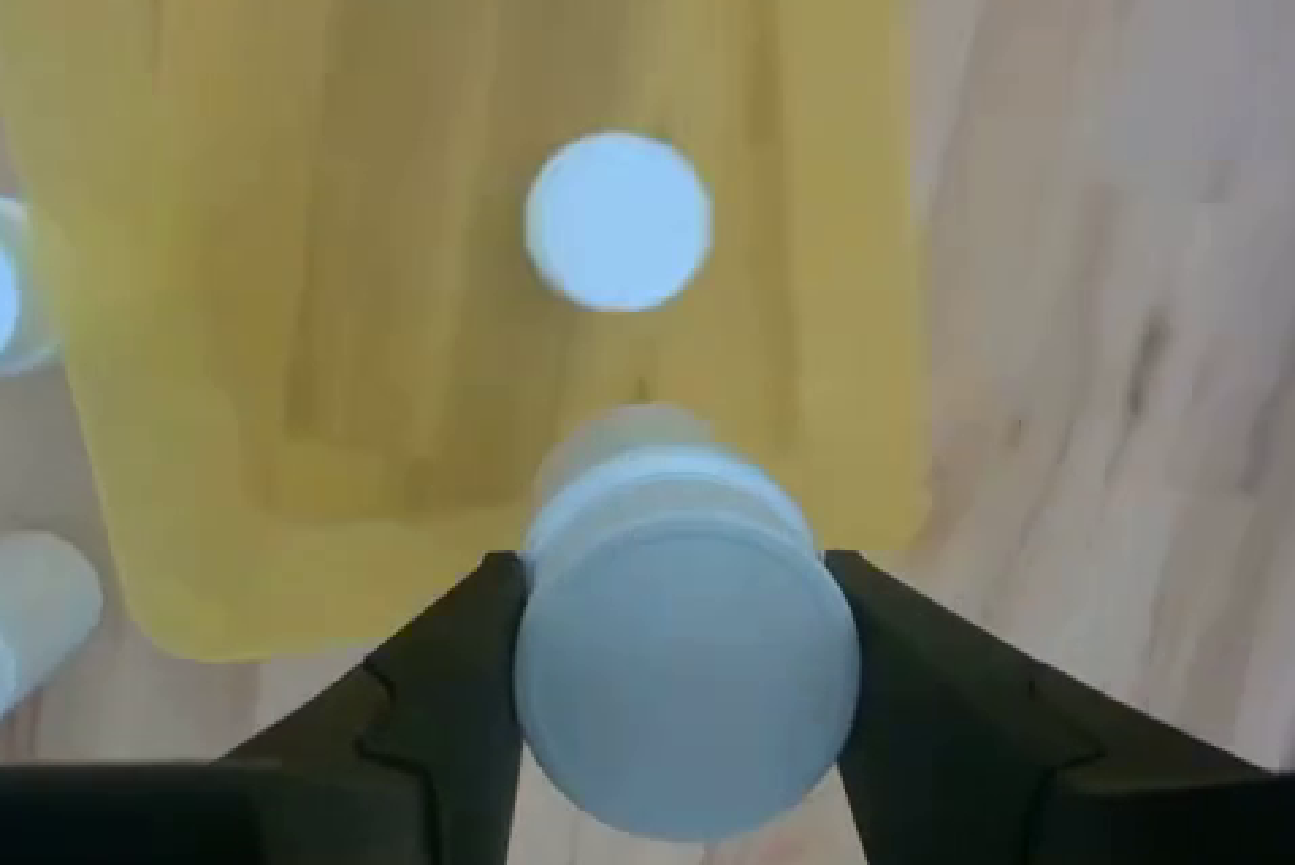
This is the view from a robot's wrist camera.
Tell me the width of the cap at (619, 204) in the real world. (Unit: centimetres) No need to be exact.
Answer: 4 centimetres
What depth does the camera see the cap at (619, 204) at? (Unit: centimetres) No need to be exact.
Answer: 18 centimetres
